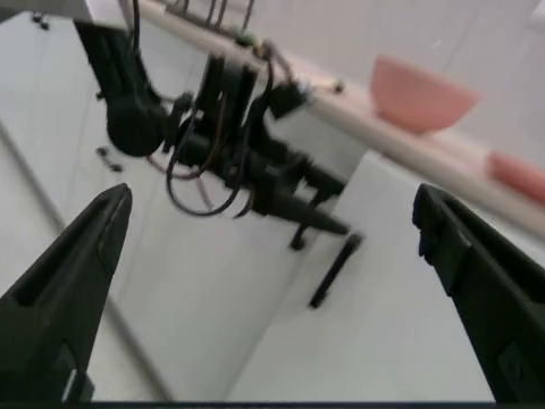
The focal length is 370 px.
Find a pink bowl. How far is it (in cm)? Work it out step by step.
Location: (421, 102)
Edge pixels: (371, 81), (459, 119)
Size in pixels = sqrt((459 - 371)^2 + (119 - 81)^2) = 96 px
Physical size: about 12.2 cm
Distance from the camera = focal length * physical size / size in pixels = 370 * 12.2 / 96 = 47.0 cm
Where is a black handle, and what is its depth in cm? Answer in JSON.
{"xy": [103, 152], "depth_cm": 91.6}
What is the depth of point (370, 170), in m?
0.440
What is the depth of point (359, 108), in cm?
48.9
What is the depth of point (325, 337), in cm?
50.4
